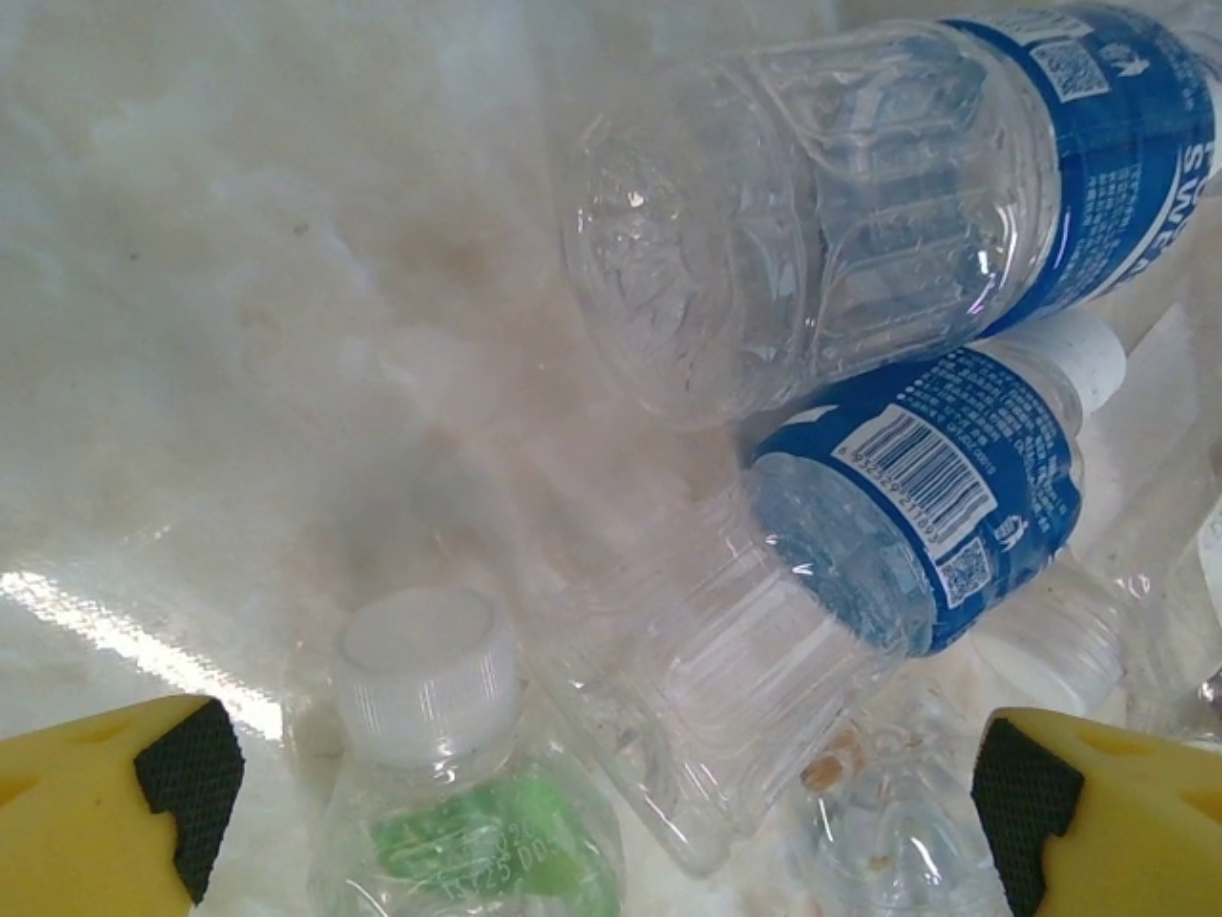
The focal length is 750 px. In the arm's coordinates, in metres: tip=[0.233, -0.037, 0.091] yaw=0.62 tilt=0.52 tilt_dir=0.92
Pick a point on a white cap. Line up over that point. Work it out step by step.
White cap: pixel (426, 658)
Where the gripper would land: (424, 526)
Gap right in the picture ≈ -0.010 m
Gap up in the picture ≈ -0.010 m
Picture right, in the arm's axes = (cos(yaw), sin(yaw)) = (cos(0.62), sin(0.62)) = (0.814, 0.581)
Picture up, in the arm's axes = (-sin(yaw), cos(yaw)) = (-0.581, 0.814)
Move = gap right × picture right + gap up × picture up = -0.010 × (0.814, 0.581) + (-0.010) × (-0.581, 0.814) = (-0.002, -0.014) m
Target = tip + move = (0.233, -0.037) + (-0.002, -0.014) = (0.231, -0.051) m
Distance to move = √((-0.002)² + (-0.014)²) = 0.014 m
Already lined up (within 0.02 m)? 0.014 < 0.02, so yes
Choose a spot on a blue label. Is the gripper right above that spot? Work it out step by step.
Blue label: pixel (951, 444)
Where the gripper would land: (424, 526)
Gap right in the picture ≈ 0.094 m
Gap up in the picture ≈ 0.020 m
Picture right, in the arm's axes = (cos(yaw), sin(yaw)) = (cos(0.62), sin(0.62)) = (0.814, 0.581)
Picture up, in the arm's axes = (-sin(yaw), cos(yaw)) = (-0.581, 0.814)
Move = gap right × picture right + gap up × picture up = 0.094 × (0.814, 0.581) + 0.020 × (-0.581, 0.814) = (0.065, 0.071) m
Target = tip + move = (0.233, -0.037) + (0.065, 0.071) = (0.298, 0.034) m
Distance to move = √(0.065² + 0.071²) = 0.096 m
Lined up (within 0.02 m)? 0.096 ≥ 0.02, so no
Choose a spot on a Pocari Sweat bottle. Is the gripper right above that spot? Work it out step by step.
Pocari Sweat bottle: pixel (905, 501)
Where the gripper would land: (424, 526)
Gap right in the picture ≈ 0.080 m
Gap up in the picture ≈ 0.010 m
Picture right, in the arm's axes = (cos(yaw), sin(yaw)) = (cos(0.62), sin(0.62)) = (0.814, 0.581)
Picture up, in the arm's axes = (-sin(yaw), cos(yaw)) = (-0.581, 0.814)
Move = gap right × picture right + gap up × picture up = 0.080 × (0.814, 0.581) + 0.010 × (-0.581, 0.814) = (0.059, 0.055) m
Target = tip + move = (0.233, -0.037) + (0.059, 0.055) = (0.292, 0.018) m
Distance to move = √(0.059² + 0.055²) = 0.081 m
Lined up (within 0.02 m)? 0.081 ≥ 0.02, so no
